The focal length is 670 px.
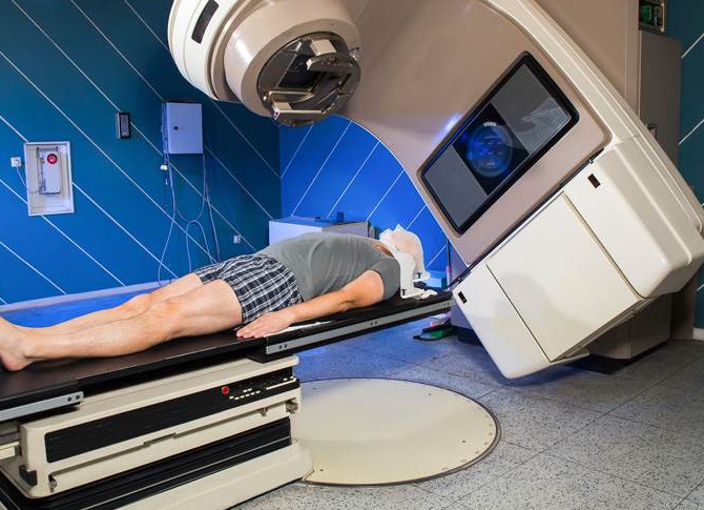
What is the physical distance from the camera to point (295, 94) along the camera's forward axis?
1973 millimetres

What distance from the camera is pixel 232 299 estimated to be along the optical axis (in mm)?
2211

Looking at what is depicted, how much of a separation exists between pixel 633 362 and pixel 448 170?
4.67 feet

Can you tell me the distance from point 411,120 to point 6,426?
71.5 inches

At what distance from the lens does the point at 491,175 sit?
8.60 ft

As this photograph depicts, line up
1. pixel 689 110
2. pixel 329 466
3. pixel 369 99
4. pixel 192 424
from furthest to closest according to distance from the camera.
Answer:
1. pixel 689 110
2. pixel 369 99
3. pixel 329 466
4. pixel 192 424

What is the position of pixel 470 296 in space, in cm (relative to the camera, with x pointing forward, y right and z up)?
(274, 48, -17)

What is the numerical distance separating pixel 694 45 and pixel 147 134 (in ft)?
12.6

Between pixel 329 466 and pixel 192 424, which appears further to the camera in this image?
pixel 329 466

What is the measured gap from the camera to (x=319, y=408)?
2778mm

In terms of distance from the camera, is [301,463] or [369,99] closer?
[301,463]

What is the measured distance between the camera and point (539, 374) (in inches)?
125

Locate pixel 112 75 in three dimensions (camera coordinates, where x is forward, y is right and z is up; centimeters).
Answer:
(507, -179, 135)

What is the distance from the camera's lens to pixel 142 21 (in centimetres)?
517

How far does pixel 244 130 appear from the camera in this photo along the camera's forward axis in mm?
5801

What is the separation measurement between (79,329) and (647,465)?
1865 millimetres

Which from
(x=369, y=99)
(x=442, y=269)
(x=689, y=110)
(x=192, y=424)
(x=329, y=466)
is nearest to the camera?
(x=192, y=424)

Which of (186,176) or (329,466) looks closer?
(329,466)

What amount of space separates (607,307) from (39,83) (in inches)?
164

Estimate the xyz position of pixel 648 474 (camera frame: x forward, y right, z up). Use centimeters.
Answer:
(214, 95, -70)

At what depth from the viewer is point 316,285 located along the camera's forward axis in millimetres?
2506

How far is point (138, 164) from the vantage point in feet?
17.2

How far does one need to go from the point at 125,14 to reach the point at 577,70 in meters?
3.87
